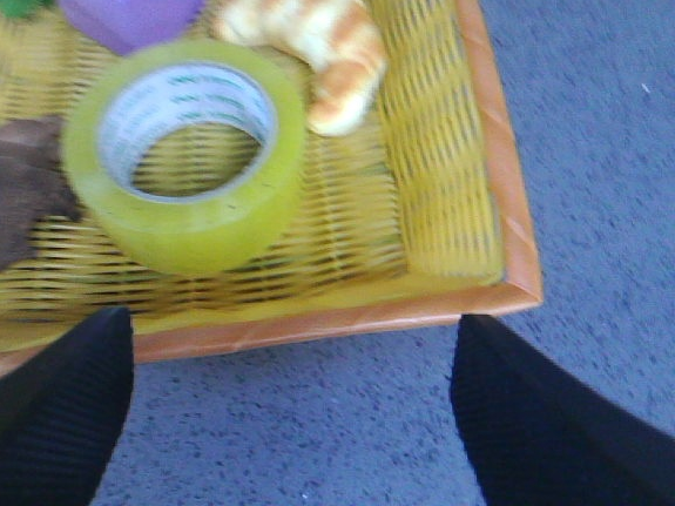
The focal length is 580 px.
the tape width:
10.7 cm.
